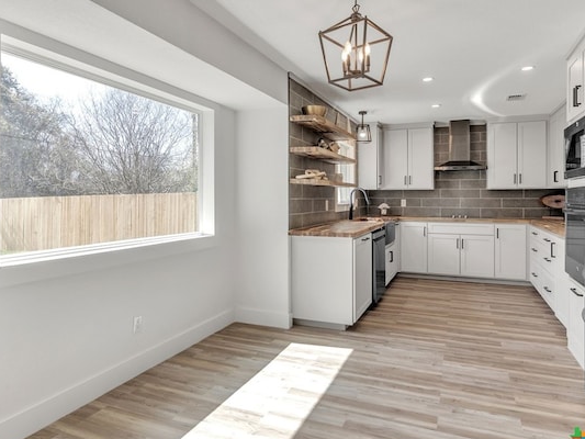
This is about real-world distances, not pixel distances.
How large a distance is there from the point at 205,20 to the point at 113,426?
246 centimetres

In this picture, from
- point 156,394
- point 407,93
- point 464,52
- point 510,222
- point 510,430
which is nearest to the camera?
point 510,430

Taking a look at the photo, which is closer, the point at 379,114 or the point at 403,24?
the point at 403,24

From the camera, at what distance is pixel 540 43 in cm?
295

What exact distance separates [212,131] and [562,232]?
3.25 meters

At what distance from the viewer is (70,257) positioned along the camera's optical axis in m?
2.27

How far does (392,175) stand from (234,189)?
325 centimetres

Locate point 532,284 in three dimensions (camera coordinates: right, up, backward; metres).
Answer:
(3.21, -0.87, -5.04)

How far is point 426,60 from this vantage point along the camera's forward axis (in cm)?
338

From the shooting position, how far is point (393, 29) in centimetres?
277

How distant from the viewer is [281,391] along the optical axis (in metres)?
2.47

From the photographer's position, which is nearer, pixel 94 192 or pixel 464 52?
pixel 94 192

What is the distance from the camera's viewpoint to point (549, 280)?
3.89 metres

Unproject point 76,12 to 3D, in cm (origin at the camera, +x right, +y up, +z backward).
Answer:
(-100, 96, -189)

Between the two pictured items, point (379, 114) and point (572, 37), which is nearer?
point (572, 37)

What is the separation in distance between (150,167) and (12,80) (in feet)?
3.43

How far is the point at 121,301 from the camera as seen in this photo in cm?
265

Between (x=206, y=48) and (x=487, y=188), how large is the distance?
4.83 m

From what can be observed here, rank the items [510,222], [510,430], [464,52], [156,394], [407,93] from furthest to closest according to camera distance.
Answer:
1. [510,222]
2. [407,93]
3. [464,52]
4. [156,394]
5. [510,430]

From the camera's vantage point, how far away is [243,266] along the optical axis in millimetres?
3932

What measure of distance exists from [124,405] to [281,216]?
6.60 ft

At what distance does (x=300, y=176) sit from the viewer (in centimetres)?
386

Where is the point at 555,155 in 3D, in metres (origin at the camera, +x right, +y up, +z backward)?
(3.55, 0.86, -5.09)
